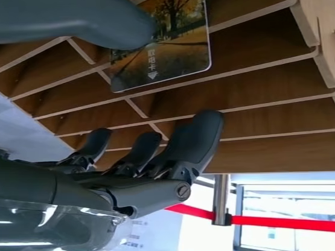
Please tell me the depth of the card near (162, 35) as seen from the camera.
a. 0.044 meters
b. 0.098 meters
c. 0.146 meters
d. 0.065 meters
c

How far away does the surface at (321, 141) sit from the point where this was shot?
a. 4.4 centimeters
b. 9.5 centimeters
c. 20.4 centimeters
c

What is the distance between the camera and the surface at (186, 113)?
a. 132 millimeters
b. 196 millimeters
b

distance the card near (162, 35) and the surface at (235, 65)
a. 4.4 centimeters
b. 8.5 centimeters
a

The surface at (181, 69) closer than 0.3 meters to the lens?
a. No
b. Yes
b

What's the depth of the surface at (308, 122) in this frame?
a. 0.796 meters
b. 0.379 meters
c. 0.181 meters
c

